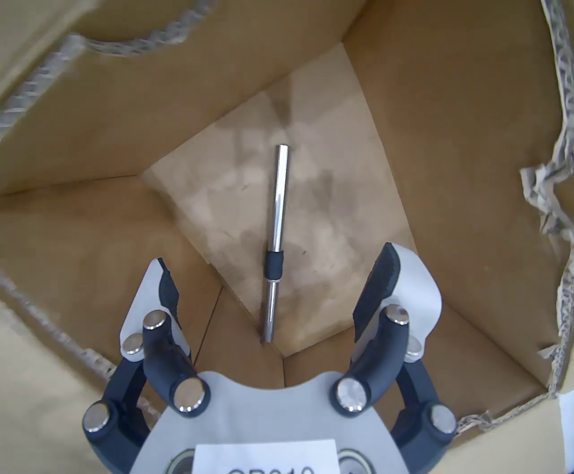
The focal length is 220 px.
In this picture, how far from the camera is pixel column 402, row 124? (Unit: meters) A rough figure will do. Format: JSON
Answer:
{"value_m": 0.17}
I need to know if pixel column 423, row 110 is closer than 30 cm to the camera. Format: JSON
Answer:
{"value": true}
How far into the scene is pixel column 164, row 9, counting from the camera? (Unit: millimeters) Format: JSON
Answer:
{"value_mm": 74}
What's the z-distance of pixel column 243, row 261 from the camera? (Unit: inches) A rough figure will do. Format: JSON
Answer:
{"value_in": 10}
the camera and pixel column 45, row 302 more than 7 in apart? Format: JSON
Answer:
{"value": false}
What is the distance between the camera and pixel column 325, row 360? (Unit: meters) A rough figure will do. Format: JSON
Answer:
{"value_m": 0.27}
